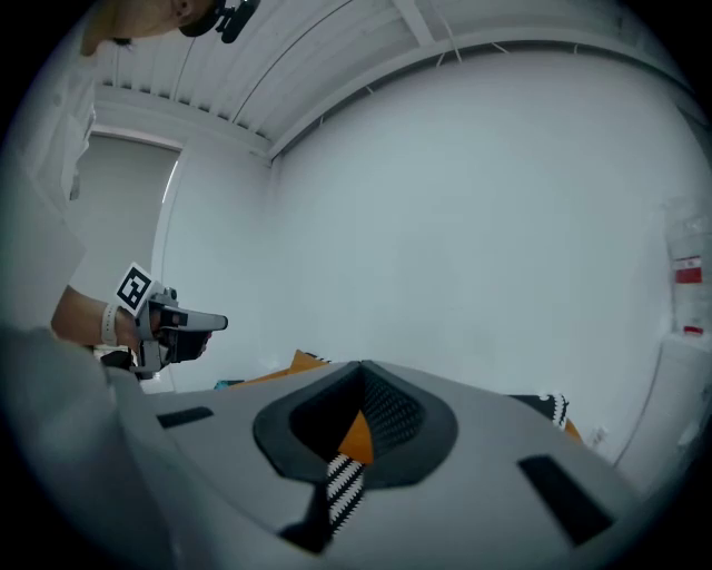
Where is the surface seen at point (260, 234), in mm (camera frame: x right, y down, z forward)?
(-1079, -522, 1650)

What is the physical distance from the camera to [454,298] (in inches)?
26.02

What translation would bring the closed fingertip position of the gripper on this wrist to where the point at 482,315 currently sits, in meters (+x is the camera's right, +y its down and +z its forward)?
(0.506, 0.084, 0.483)

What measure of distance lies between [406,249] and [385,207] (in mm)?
278

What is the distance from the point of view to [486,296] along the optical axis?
58.4cm

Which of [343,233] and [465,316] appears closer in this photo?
[465,316]

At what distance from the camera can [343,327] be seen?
1.004 metres

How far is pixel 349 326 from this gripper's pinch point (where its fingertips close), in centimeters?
89.4

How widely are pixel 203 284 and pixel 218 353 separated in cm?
64.0

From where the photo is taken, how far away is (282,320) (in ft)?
4.657

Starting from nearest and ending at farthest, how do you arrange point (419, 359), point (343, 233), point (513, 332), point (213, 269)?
point (513, 332)
point (419, 359)
point (343, 233)
point (213, 269)

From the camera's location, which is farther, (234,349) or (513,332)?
(234,349)

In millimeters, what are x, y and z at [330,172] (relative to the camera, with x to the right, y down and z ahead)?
(-221, -851, 1156)

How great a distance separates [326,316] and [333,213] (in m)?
0.708

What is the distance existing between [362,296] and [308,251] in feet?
1.942

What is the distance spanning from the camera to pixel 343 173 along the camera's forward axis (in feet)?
3.541

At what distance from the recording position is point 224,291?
132.2cm

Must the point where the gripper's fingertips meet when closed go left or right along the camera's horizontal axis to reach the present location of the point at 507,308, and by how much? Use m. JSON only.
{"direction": "right", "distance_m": 0.591}

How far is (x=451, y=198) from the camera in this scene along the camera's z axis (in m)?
0.675

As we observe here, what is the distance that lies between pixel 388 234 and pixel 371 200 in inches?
10.05

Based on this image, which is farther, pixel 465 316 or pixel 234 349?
pixel 234 349

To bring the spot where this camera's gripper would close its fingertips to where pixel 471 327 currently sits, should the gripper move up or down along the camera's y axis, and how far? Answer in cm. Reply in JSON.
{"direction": "down", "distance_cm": 13.8}

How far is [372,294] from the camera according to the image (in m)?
0.899

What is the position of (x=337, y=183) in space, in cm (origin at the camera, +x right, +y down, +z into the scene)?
(-15.8, -71.2, 110.4)

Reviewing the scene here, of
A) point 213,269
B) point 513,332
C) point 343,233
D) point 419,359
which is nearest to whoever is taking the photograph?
point 513,332

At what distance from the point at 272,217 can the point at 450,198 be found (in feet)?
5.585

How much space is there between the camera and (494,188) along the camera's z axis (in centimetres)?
56.0
